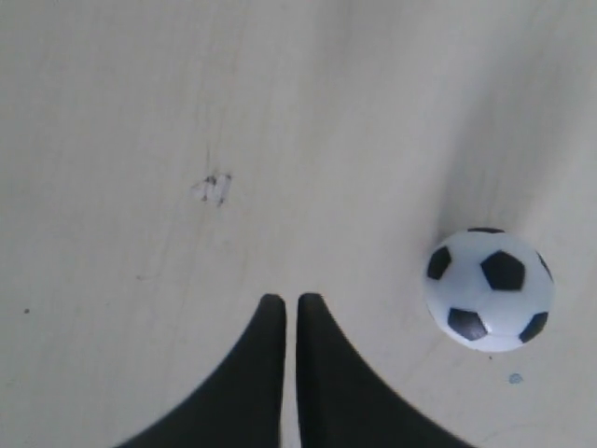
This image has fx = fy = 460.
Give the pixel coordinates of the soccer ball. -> x=490, y=290
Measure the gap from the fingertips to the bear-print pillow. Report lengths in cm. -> I can't spot any bear-print pillow.
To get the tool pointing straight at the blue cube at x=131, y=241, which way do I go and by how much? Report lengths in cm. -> There isn't a blue cube in this view.
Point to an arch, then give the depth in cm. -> This photo doesn't show any arch.
